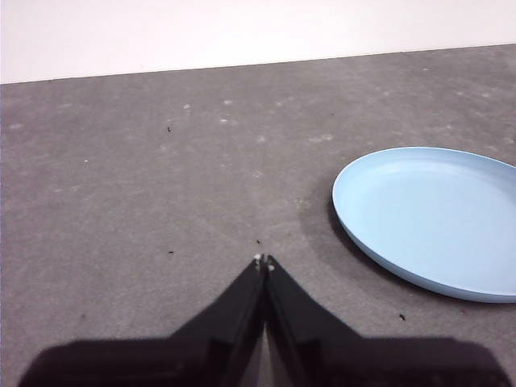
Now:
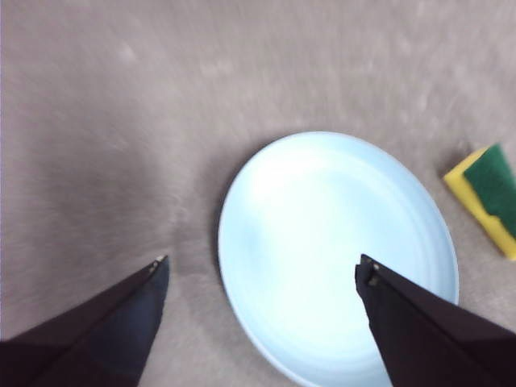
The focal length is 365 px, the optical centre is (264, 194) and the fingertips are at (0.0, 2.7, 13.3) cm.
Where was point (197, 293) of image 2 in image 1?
[323, 246]
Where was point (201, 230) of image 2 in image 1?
[320, 212]
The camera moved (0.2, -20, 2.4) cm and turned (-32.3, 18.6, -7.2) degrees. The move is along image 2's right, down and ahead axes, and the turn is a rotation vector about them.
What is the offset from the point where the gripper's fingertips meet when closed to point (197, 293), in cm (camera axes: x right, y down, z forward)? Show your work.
In image 1: (323, 246)
Lens distortion: small
Without the rotation = (323, 246) rotated by (32.3, -18.6, 7.2) degrees = (207, 28)
Disparity in y = 28 - 293 = -265 px
Pixels from centre = 28 - 194 = -166 px
Depth = (focal length × move down - pixels from centre × move ahead) / disparity = (365 × (-20) - (-166) × 2.4) / (-265) = (-7300 - (-398.4)) / (-265) = -6901.6 / (-265) = 26.0 cm
Right of the camera = (x - centre x) × depth / focal length = (197 - 264) × 26.0 / 365 = -4.8 cm
Down from the camera = (y - centre y) × depth / focal length = (293 - 194) × 26.0 / 365 = 7.1 cm
From the fingertips = (right, down, depth) - fingertips = (-4.8, 7.1, 26.0) - (0.0, 2.7, 13.3) = (-4.8, 4.4, 12.7) cm
Is that point where the fingertips would close? no
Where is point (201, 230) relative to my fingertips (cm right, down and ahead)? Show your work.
In image 1: (320, 212)
Lens distortion: small
Without the rotation = (320, 212) rotated by (32.3, -18.6, 7.2) degrees = (208, -14)
Disparity in y = -14 - 230 = -244 px
Pixels from centre = -14 - 194 = -208 px
Depth = (focal length × move down - pixels from centre × move ahead) / disparity = (365 × (-20) - (-208) × 2.4) / (-244) = (-7300 - (-499.2)) / (-244) = -6800.8 / (-244) = 27.9 cm
Right of the camera = (x - centre x) × depth / focal length = (201 - 264) × 27.9 / 365 = -4.8 cm
Down from the camera = (y - centre y) × depth / focal length = (230 - 194) × 27.9 / 365 = 2.8 cm
From the fingertips = (right, down, depth) - fingertips = (-4.8, 2.8, 27.9) - (0.0, 2.7, 13.3) = (-4.8, 0.1, 14.6) cm
Is that point where the fingertips would close? no
